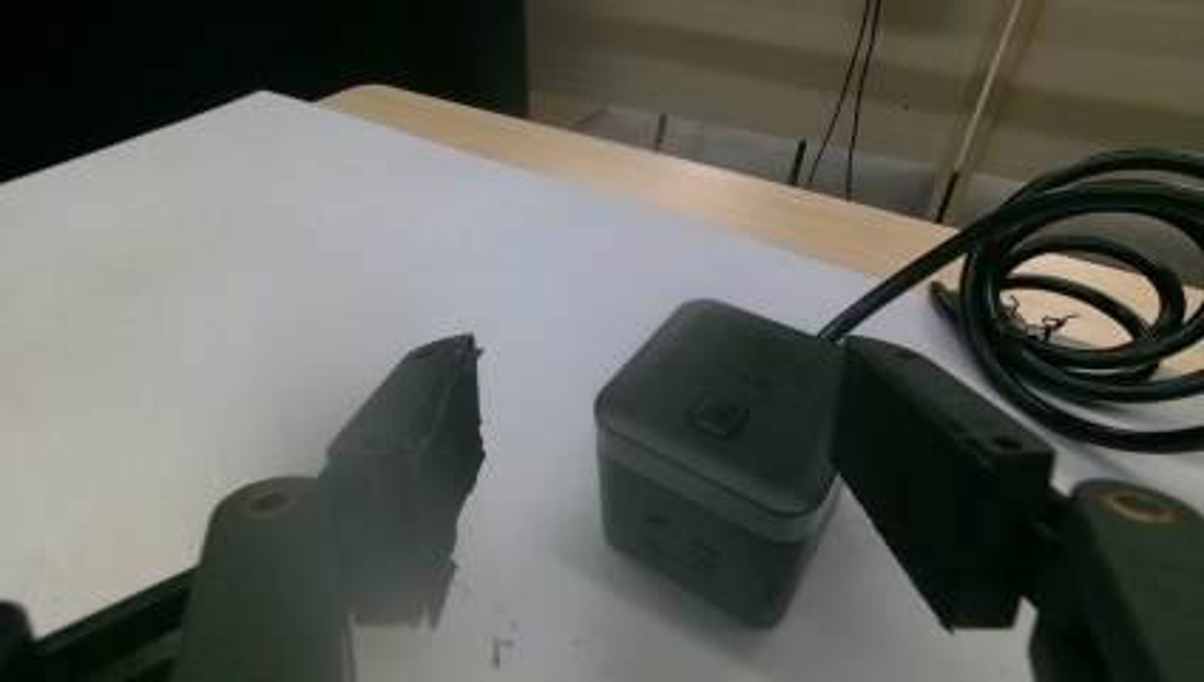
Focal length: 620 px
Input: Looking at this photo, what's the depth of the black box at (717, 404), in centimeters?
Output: 15.2
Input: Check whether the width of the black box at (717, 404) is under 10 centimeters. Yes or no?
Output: Yes.
